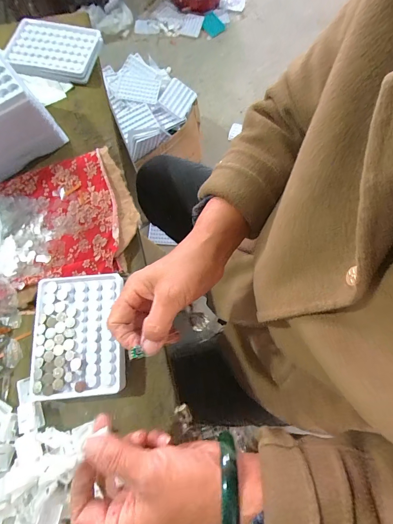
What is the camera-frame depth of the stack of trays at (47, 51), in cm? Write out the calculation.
Edges: (8, 42), (98, 58)
Real span across the view ≈ 14.4 cm
Span in pixels = √((98 − 8)² + (58 − 42)²) = 91 px
Focal length ≈ 280 px
Depth = focal length × real span / span in pixels = 280 × 14.4 / 91 = 44.3 cm
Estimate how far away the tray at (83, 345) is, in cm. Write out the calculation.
Edges: (77, 276), (77, 398)
Real span across the view ≈ 13.7 cm
Span in pixels = 398 − 276 = 122 px
Depth = focal length × real span / span in pixels = 280 × 13.7 / 122 = 31.4 cm
